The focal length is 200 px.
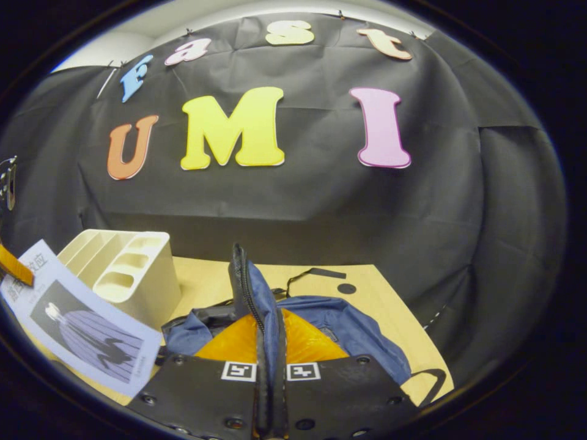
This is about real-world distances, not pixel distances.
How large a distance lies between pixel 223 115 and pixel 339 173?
418mm

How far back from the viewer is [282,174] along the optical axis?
562 mm

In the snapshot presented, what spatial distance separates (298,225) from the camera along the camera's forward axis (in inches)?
23.33

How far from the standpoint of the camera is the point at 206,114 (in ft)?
1.769

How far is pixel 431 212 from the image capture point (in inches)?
21.13

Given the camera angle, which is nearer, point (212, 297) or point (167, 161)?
point (212, 297)

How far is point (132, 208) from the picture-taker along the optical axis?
2.013 feet

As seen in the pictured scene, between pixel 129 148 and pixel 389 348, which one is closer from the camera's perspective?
pixel 389 348

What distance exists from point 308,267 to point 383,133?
52.4 centimetres

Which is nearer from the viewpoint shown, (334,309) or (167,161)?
(334,309)

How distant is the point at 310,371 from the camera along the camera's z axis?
0.186 ft

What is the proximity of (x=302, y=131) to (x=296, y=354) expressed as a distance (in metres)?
0.584

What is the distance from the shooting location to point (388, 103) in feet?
1.519

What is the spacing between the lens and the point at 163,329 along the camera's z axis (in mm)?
265

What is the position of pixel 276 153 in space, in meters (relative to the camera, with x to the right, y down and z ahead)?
(-0.043, -0.221, 0.552)

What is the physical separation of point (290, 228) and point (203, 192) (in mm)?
308

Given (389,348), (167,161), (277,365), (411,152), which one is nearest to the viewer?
(277,365)

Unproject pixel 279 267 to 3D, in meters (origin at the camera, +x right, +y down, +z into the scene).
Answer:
(-0.042, 0.172, 0.632)

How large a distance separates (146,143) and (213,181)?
1.180 feet

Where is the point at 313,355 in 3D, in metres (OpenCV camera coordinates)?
(0.012, 0.072, 0.075)

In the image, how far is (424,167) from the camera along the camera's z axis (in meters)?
0.504

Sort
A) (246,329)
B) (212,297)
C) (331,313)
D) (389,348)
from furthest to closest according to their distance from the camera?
(212,297) > (331,313) > (389,348) > (246,329)

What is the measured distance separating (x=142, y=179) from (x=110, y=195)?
21.5 centimetres
